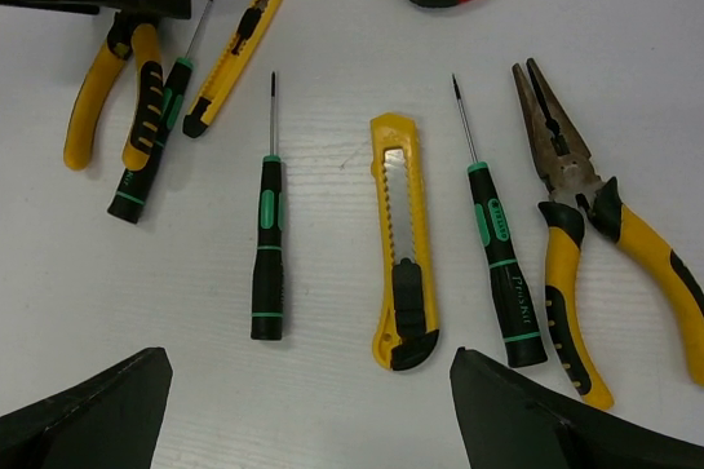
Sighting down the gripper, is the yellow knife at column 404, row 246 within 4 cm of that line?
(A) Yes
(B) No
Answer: (B)
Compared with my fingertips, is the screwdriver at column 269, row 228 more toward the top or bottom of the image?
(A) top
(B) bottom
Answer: (A)
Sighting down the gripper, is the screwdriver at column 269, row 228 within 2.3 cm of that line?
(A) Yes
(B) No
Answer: (B)
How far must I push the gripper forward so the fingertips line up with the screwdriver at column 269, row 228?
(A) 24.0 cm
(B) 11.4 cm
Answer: (B)
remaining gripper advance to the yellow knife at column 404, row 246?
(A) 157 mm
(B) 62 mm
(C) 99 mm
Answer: (C)
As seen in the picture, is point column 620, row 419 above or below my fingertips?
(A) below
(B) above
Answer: (A)
